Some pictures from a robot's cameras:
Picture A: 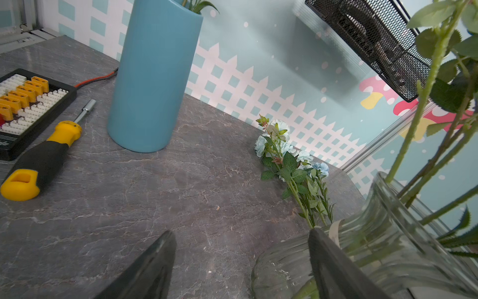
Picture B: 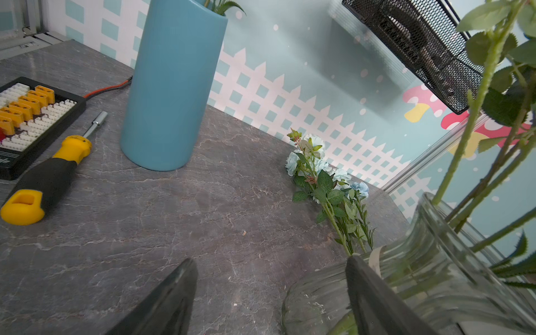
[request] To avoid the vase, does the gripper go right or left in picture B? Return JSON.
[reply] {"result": "right"}
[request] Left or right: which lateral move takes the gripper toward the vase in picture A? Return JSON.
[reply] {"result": "left"}
